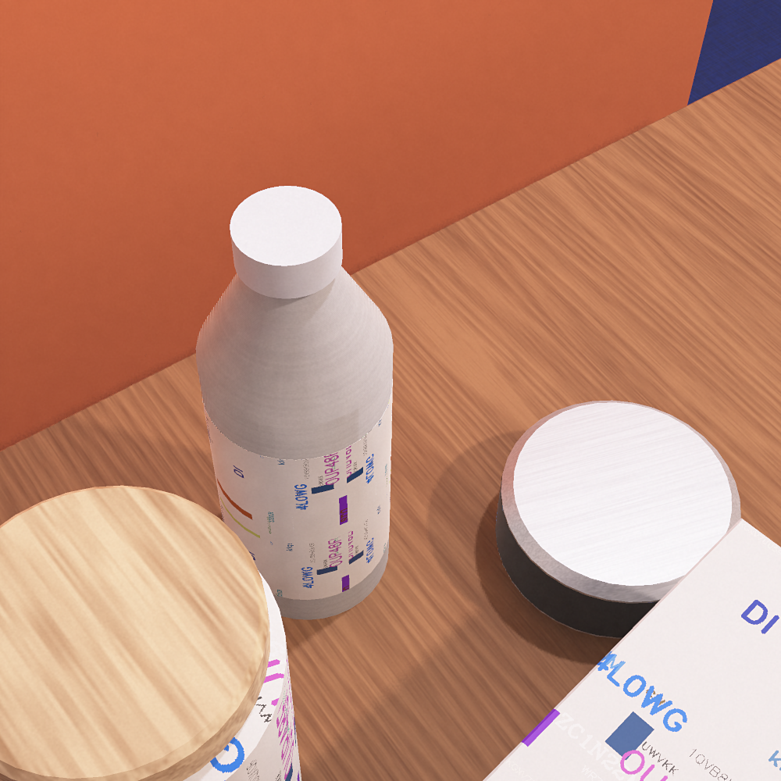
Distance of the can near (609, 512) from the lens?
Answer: 18.0 inches.
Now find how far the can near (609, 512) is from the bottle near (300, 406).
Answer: 5.4 inches.
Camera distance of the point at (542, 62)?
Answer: 32.7 inches.
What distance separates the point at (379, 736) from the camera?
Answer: 17.4 inches.
